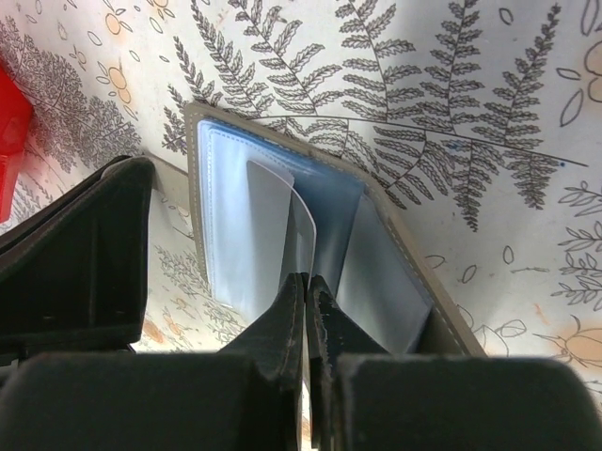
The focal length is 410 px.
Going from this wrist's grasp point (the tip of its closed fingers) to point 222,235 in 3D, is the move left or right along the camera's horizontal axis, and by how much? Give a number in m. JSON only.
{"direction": "left", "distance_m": 0.040}

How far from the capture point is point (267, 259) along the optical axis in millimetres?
189

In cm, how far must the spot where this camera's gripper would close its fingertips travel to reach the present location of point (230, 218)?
5.6

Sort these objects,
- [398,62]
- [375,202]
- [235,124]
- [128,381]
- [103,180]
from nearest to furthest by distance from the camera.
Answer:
[128,381] → [398,62] → [375,202] → [235,124] → [103,180]

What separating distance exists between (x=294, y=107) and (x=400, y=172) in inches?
1.64

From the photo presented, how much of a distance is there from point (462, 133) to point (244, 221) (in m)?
0.103

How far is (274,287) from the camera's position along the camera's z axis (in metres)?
0.196

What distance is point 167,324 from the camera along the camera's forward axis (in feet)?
1.002

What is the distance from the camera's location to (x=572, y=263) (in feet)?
0.363

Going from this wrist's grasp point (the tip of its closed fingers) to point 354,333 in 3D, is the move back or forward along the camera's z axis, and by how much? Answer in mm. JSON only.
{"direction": "back", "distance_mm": 61}

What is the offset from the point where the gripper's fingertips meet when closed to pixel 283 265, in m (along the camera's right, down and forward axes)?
(-0.011, -0.002, 0.036)

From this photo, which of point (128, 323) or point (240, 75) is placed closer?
point (240, 75)

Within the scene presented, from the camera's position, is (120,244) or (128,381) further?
(120,244)

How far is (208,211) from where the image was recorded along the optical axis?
19.3cm

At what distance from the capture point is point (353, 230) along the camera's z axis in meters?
0.151

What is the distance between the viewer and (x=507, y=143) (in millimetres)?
104

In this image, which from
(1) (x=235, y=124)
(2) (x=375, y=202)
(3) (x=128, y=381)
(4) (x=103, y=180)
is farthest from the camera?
(4) (x=103, y=180)

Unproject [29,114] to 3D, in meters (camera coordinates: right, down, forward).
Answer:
(-0.164, -0.067, 0.248)

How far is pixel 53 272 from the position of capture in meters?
0.174

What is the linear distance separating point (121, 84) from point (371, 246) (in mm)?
133

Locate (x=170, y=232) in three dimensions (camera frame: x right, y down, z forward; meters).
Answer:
(-0.073, 0.004, 0.229)

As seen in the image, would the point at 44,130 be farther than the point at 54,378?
Yes

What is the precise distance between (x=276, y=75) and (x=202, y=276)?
5.13 inches

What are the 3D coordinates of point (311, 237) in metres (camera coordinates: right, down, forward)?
(0.004, 0.005, 0.161)

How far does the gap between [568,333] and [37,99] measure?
0.926ft

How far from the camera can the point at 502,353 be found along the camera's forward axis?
14.0cm

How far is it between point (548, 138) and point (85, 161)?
0.786 feet
